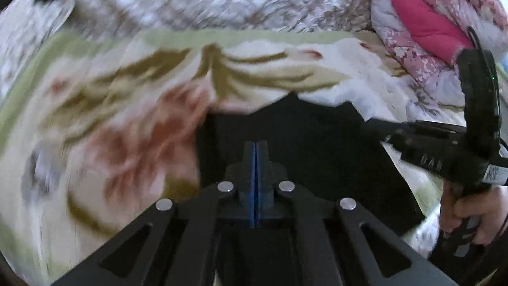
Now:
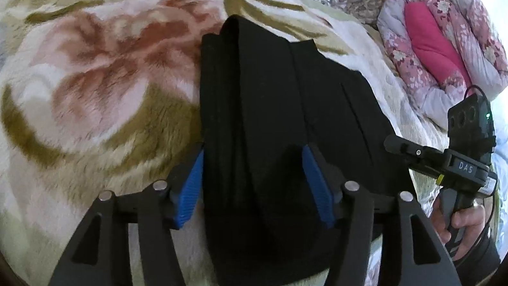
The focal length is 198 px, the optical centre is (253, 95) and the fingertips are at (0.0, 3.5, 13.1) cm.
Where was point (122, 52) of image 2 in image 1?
[142, 153]
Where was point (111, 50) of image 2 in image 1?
[134, 153]
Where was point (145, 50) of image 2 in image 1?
[157, 149]
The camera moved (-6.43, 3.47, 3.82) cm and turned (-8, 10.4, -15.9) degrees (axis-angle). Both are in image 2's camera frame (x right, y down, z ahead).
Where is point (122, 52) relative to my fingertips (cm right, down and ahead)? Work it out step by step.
Same point in image 1: (142, 153)
Lens distortion: too large to triangulate
Depth by eye ≈ 13.9 cm
Right of the camera ≈ -11.2 cm
Down from the camera ≈ -3.6 cm
From the fingertips = (right, down, depth) - fingertips = (-11.2, -3.6, 13.9) - (0.0, 3.5, 13.1) = (-11.2, -7.1, 0.8) cm
Between the fingers? no
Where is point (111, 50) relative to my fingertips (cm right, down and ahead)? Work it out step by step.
Same point in image 1: (134, 153)
Lens distortion: too large to triangulate
Depth by eye ≈ 13.7 cm
Right of the camera ≈ -12.4 cm
Down from the camera ≈ -3.9 cm
From the fingertips = (right, down, depth) - fingertips = (-12.4, -3.9, 13.7) - (0.0, 3.5, 13.1) = (-12.4, -7.4, 0.6) cm
Between the fingers? no
